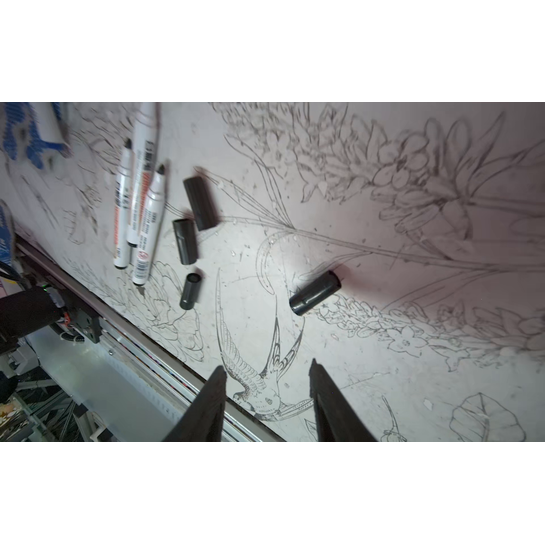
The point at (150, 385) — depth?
About 307 mm.
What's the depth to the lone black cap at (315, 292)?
Roughly 119 mm.
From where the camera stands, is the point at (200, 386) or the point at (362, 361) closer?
The point at (362, 361) sits closer.
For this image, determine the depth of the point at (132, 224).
Somewhere near 170 mm.
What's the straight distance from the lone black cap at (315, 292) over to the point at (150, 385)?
I'd say 330 mm.
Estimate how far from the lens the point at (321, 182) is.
It's roughly 107 mm from the lens.
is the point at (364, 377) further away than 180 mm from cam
no
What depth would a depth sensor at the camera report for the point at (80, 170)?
I'd say 194 mm.
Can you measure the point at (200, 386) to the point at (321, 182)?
Roughly 271 mm.
